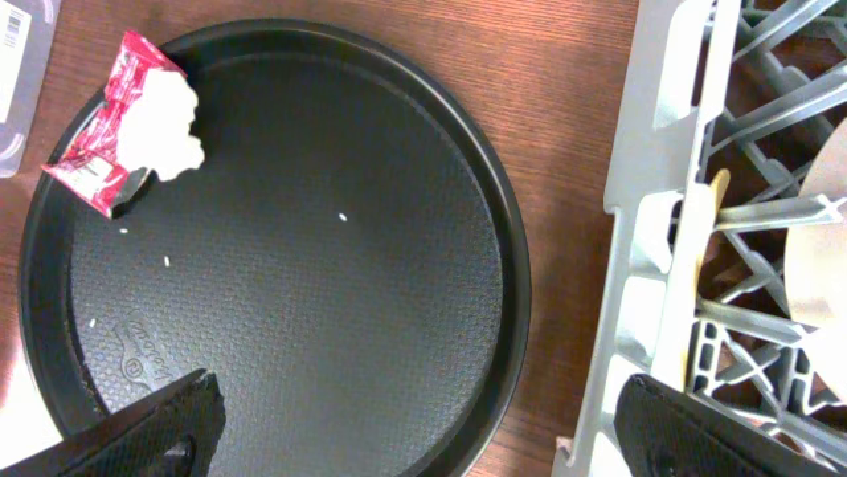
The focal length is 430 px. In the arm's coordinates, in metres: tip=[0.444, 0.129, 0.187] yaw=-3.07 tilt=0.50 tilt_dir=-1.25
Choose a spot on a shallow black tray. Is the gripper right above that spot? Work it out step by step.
Shallow black tray: pixel (339, 292)
Where the gripper would land: (459, 306)
Gap right in the image ≈ -0.082 m
Gap up in the image ≈ 0.008 m
Image right, in the arm's axes = (cos(yaw), sin(yaw)) = (cos(-3.07), sin(-3.07)) = (-0.997, -0.072)
Image up, in the arm's axes = (-sin(yaw), cos(yaw)) = (0.072, -0.997)
Move = gap right × image right + gap up × image up = -0.082 × (-0.997, -0.072) + 0.008 × (0.072, -0.997) = (0.082, -0.002) m
Goal = tip + move = (0.444, 0.129) + (0.082, -0.002) = (0.526, 0.127) m
Distance to move = √(0.082² + (-0.002)²) = 0.082 m
Lined up (within 0.02 m)? 0.082 ≥ 0.02, so no
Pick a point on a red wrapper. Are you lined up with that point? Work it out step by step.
Red wrapper: pixel (89, 171)
Where the gripper would land: (459, 306)
Gap right in the image ≈ -0.261 m
Gap up in the image ≈ 0.091 m
Image right, in the arm's axes = (cos(yaw), sin(yaw)) = (cos(-3.07), sin(-3.07)) = (-0.997, -0.072)
Image up, in the arm's axes = (-sin(yaw), cos(yaw)) = (0.072, -0.997)
Move = gap right × image right + gap up × image up = -0.261 × (-0.997, -0.072) + 0.091 × (0.072, -0.997) = (0.267, -0.072) m
Goal = tip + move = (0.444, 0.129) + (0.267, -0.072) = (0.711, 0.057) m
Distance to move = √(0.267² + (-0.072)²) = 0.277 m
Lined up (within 0.02 m)? 0.277 ≥ 0.02, so no
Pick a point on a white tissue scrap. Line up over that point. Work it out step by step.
White tissue scrap: pixel (156, 146)
Where the gripper would land: (459, 306)
Gap right in the image ≈ -0.199 m
Gap up in the image ≈ 0.105 m
Image right, in the arm's axes = (cos(yaw), sin(yaw)) = (cos(-3.07), sin(-3.07)) = (-0.997, -0.072)
Image up, in the arm's axes = (-sin(yaw), cos(yaw)) = (0.072, -0.997)
Move = gap right × image right + gap up × image up = -0.199 × (-0.997, -0.072) + 0.105 × (0.072, -0.997) = (0.206, -0.090) m
Goal = tip + move = (0.444, 0.129) + (0.206, -0.090) = (0.650, 0.039) m
Distance to move = √(0.206² + (-0.090)²) = 0.225 m
Lined up to begin with (within 0.02 m)? 0.225 ≥ 0.02, so no
